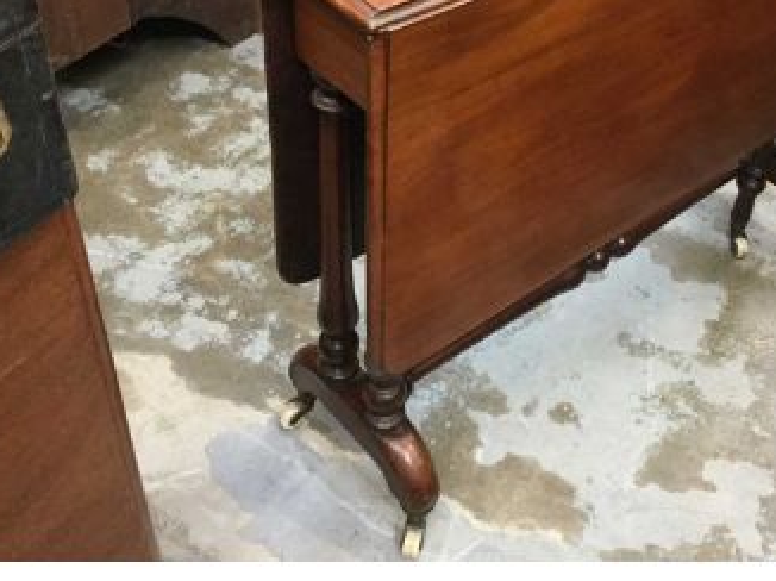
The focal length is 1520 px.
[request] Any idea how far the mahogany sutherland table at <558, 77> is from the table leg with caster at <341, 346> in m?
[reply] 0.51 metres
[request] Is it the case that the table leg with caster at <341, 346> lies farther from the camera than the spot at <658, 329>? Return a boolean.
[reply] False
[request] I wonder if the mahogany sutherland table at <558, 77> is further away from the camera than the spot at <146, 320>. Return a boolean.
[reply] False
[request] depth of the spot at <529, 170>
[m]
[reply] 1.82 metres from the camera.
